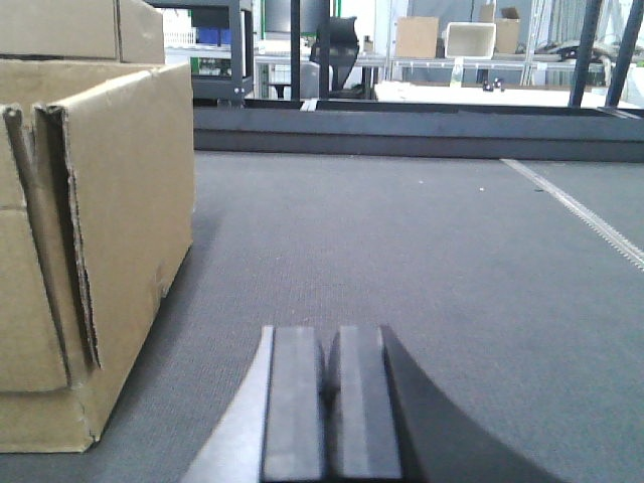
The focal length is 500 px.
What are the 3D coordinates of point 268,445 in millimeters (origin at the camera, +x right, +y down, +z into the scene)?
(-8, 34, 76)

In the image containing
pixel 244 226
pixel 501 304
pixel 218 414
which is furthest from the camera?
pixel 244 226

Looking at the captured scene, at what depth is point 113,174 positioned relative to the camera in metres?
0.282

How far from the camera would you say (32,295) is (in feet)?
0.787

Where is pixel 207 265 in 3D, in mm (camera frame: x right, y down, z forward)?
(-118, 43, 521)

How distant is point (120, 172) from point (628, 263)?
514mm

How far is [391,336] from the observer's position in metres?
0.106

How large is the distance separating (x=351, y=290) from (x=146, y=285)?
18.9 centimetres

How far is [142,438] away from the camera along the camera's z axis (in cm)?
30.3

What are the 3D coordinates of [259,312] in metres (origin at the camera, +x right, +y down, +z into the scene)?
(-0.054, 0.077, 0.434)

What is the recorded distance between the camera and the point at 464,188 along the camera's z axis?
77.8 centimetres

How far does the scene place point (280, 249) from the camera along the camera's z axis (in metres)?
0.557

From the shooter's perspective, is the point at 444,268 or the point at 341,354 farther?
the point at 444,268

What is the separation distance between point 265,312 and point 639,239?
1.520ft

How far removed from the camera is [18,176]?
0.217m

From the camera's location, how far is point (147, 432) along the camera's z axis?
30.7 centimetres

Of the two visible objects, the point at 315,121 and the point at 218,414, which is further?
the point at 315,121

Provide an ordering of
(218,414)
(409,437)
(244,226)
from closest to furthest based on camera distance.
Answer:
(409,437), (218,414), (244,226)

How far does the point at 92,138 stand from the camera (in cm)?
24.9

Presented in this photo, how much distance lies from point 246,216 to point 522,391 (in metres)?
0.406

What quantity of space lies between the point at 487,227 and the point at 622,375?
28.1 centimetres

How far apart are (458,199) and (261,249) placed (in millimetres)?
322

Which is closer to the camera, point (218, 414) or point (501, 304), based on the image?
point (218, 414)
